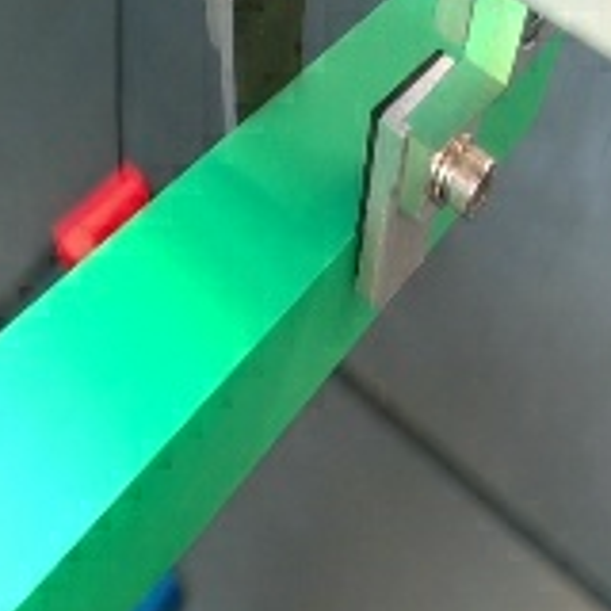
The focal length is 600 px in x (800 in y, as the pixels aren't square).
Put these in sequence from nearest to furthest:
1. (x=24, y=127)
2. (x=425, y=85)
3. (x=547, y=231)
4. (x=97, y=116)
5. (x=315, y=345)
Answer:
(x=425, y=85)
(x=315, y=345)
(x=547, y=231)
(x=24, y=127)
(x=97, y=116)

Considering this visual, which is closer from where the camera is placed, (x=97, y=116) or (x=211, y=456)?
(x=211, y=456)

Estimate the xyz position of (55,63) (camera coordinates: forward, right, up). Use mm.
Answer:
(426, -181, 132)

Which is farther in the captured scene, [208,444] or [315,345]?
[315,345]

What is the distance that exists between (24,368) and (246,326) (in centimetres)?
4.8

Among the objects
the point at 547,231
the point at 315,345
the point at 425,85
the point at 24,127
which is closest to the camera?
the point at 425,85

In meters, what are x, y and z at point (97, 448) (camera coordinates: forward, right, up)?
(0.117, -0.041, -0.021)

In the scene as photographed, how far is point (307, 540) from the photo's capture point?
346 mm

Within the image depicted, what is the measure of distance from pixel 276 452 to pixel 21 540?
26.7 cm

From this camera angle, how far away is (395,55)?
18.1cm

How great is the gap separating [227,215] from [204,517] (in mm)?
57

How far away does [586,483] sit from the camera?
33.5 centimetres

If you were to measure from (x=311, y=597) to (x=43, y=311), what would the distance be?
242 millimetres

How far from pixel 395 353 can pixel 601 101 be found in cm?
15.5

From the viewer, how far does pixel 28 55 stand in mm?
413

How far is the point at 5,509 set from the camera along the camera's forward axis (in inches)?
4.32

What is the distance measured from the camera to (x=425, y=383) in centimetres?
37.2

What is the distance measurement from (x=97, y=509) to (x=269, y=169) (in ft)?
0.250

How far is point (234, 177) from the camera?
0.153 metres

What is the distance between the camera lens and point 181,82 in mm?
430

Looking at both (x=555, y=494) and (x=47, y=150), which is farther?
(x=47, y=150)

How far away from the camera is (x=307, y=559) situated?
0.341 metres

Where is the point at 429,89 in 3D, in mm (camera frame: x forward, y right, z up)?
(128, 26, 34)
